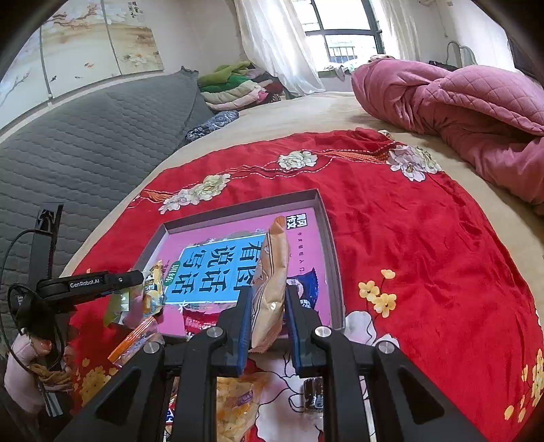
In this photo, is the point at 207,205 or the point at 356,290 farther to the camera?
the point at 207,205

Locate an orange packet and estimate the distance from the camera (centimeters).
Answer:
[134, 340], 16.0 centimeters

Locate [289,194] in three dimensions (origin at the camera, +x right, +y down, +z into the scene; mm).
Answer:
(31, -69, 325)

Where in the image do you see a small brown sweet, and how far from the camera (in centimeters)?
(313, 396), 12.2 centimeters

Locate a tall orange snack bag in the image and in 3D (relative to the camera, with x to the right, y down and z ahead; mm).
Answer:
[272, 272], at (1, 20, 124)

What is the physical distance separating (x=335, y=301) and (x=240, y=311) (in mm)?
127

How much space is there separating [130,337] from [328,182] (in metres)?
0.386

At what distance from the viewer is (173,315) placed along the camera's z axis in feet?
0.781

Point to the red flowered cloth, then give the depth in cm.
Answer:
(424, 245), 21.1 cm

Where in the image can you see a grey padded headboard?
[85,143]

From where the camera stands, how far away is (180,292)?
265 millimetres

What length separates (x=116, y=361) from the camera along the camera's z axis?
135mm

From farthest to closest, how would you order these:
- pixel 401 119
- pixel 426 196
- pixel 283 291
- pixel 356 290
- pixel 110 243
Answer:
1. pixel 401 119
2. pixel 110 243
3. pixel 426 196
4. pixel 356 290
5. pixel 283 291

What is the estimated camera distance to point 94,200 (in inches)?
23.28

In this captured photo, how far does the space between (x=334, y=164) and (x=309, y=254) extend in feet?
0.798

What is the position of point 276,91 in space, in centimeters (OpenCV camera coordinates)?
(7.7, -160.0, 186.9)

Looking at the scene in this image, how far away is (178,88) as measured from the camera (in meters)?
1.157

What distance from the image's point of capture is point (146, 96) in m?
0.872

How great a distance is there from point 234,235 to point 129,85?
1232 mm

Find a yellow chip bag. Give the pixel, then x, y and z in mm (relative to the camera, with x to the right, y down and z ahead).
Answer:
(235, 404), at (-28, 134, 127)

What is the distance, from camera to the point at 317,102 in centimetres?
106.9

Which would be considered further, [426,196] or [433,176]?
[433,176]

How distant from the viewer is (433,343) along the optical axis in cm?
12.6
